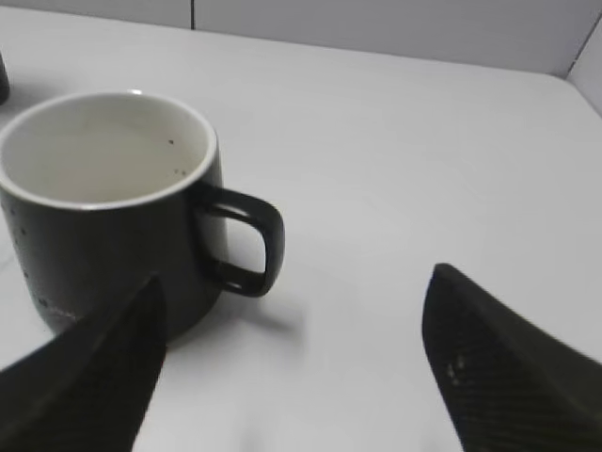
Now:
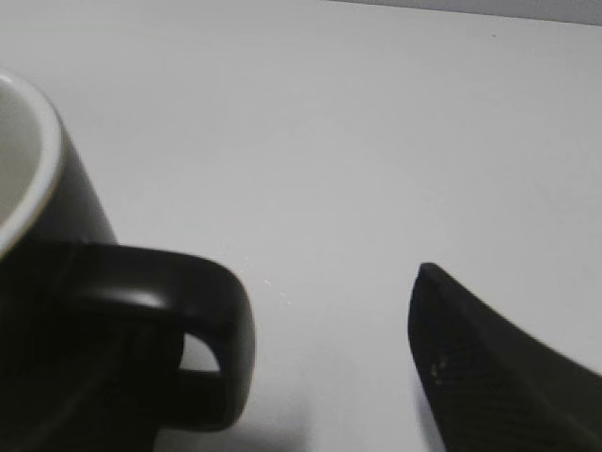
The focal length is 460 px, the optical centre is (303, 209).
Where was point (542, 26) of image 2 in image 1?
[485, 77]
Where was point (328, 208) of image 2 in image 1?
[323, 190]
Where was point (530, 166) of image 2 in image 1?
[457, 171]
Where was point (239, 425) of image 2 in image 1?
[271, 292]
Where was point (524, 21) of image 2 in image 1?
[472, 72]
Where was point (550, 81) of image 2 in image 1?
[483, 116]
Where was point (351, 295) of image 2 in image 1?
[335, 236]
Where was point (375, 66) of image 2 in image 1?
[360, 102]
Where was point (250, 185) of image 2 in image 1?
[275, 175]
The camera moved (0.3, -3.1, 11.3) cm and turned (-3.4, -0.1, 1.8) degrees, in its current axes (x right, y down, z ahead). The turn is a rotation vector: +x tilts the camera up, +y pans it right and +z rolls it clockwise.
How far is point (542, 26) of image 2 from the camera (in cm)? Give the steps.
Match in image 1: (485, 77)
Lens distortion: small
Without the rotation = (485, 77) rotated by (3.4, 0.1, -1.8) degrees = (485, 41)
Shift in x = 485 - 542 = -57 px
Pixels from centre = 485 - 303 = 182 px
Depth = (focal length * move right - pixels from centre * move ahead) / shift = (460 * 0.3 - 182 * 11.3) / (-57) = (138 - 2056.6) / (-57) = -1918.6 / (-57) = 33.7 cm
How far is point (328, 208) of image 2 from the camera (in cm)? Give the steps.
Match in image 1: (323, 190)
Lens distortion: small
Without the rotation = (323, 190) rotated by (3.4, 0.1, -1.8) degrees = (323, 162)
Shift in y = 162 - 208 = -46 px
Pixels from centre = 162 - 209 = -47 px
Depth = (focal length * move down - pixels from centre * move ahead) / shift = (460 * (-3.1) - (-47) * 11.3) / (-46) = (-1426 - (-531.1)) / (-46) = -894.9 / (-46) = 19.5 cm
